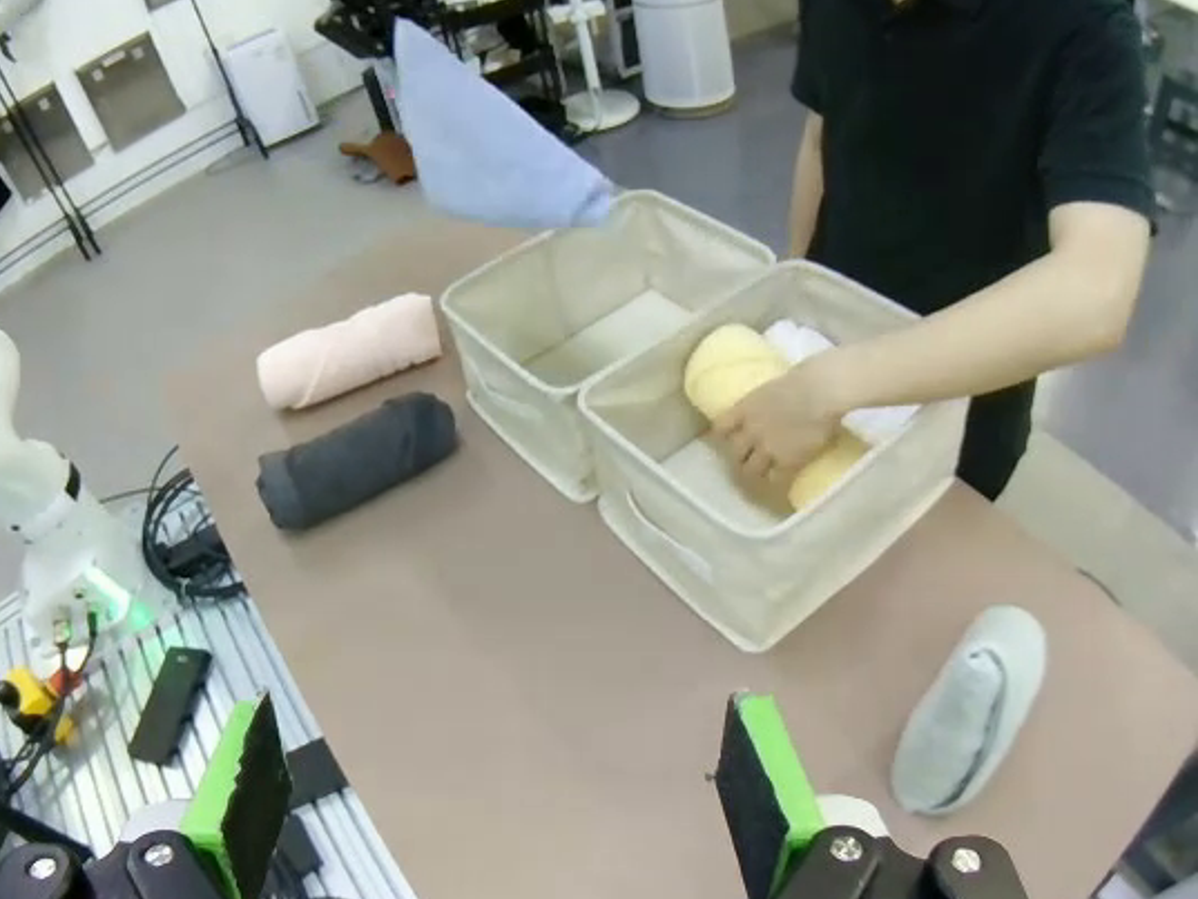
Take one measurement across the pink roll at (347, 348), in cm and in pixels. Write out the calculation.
Actual span ≈ 7.8 cm
Opposite edges: (337, 321), (361, 384)
Span in the image = √((361 - 337)² + (384 - 321)²) = 67 px
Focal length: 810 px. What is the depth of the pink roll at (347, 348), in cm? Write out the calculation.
Depth = focal length × actual span / span in the image = 810 × 7.8 / 67 = 94.3 cm
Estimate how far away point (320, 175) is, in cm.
353.5
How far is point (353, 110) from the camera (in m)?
3.99
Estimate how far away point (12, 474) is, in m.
0.81
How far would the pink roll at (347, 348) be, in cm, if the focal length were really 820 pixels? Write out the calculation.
Depth = focal length × actual span / span in the image = 820 × 7.8 / 67 = 95.5 cm
